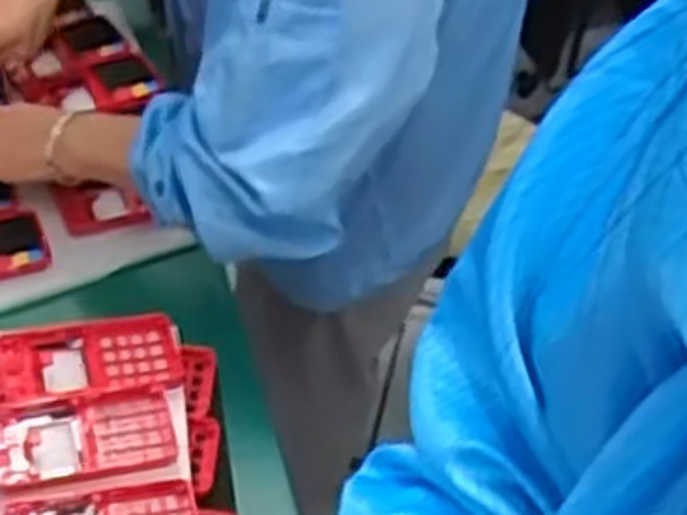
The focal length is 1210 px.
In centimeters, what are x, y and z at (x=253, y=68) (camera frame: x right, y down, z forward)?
(-6.3, -13.0, 84.3)

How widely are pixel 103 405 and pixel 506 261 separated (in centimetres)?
46.1

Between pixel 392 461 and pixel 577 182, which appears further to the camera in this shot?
pixel 392 461

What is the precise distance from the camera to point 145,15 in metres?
1.329

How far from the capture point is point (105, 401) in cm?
82.5

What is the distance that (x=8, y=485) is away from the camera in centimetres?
77.0

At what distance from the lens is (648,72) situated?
0.406 meters

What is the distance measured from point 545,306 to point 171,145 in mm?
517

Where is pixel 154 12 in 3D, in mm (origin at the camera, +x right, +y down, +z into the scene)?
(-208, -268, 1331)

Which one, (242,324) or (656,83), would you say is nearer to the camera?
(656,83)

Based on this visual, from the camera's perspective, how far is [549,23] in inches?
88.51

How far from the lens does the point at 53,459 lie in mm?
790

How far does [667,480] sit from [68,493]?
1.688 feet

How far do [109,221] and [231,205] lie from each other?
20.0 cm

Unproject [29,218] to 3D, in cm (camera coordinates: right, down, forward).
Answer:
(-26.2, -3.3, 99.4)

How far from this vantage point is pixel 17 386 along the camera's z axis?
0.822m

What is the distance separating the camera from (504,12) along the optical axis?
1080mm

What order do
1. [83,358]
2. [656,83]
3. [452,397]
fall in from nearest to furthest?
[656,83] → [452,397] → [83,358]

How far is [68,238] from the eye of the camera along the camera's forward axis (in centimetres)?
104.4

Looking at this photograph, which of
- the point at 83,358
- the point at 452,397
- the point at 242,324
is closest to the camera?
the point at 452,397

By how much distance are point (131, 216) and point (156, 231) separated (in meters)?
0.034

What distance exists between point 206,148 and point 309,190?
8.0 centimetres

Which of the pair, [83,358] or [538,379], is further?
[83,358]
